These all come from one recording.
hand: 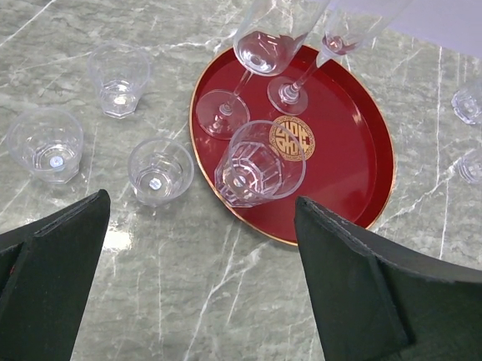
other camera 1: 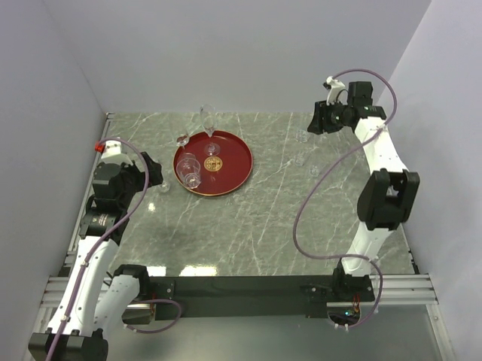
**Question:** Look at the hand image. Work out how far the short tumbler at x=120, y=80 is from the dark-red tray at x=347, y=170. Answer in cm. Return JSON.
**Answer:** {"value_cm": 33.3}

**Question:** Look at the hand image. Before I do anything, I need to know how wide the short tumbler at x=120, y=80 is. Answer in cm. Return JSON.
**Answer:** {"value_cm": 7.0}

